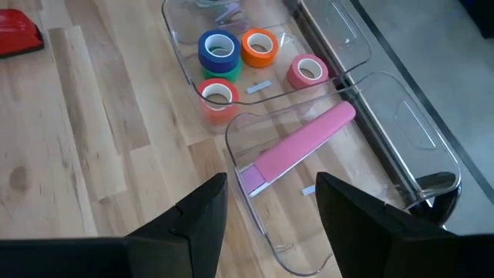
**Question:** If the robot grabbed at the view's centre and missed the red stapler, on which side of the red stapler did that attempt land, right or left?
**Answer:** right

**Question:** If a box is put right beside the red stapler on its left-hand side in the picture, is it horizontally closer to the blue roll @ x=220, y=62 than the red stapler is?
**Answer:** no

**Question:** If a right-to-left scan line sweeps across the photo, does it pass the gripper after or before the blue roll @ x=220, y=62?
**Answer:** before

